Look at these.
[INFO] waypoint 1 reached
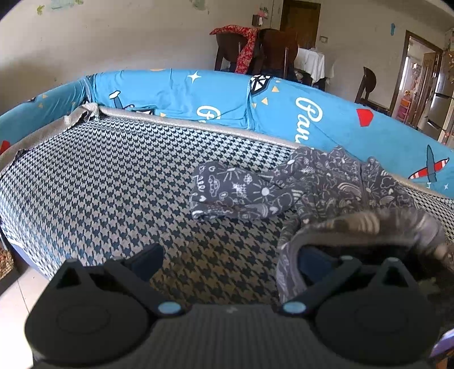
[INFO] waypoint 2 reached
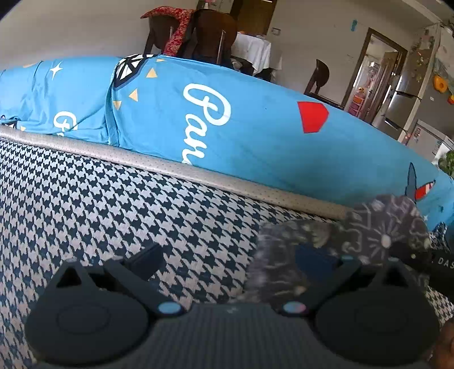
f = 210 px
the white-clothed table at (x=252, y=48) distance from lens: 140 cm
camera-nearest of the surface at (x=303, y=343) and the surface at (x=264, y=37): the surface at (x=303, y=343)
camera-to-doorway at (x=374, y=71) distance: 288 cm
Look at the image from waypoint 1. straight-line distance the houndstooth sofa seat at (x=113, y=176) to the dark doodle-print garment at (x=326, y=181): 45 cm
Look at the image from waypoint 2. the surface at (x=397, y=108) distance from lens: 156 cm
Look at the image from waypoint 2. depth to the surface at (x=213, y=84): 30 cm
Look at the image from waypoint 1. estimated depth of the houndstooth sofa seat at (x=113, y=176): 41 cm
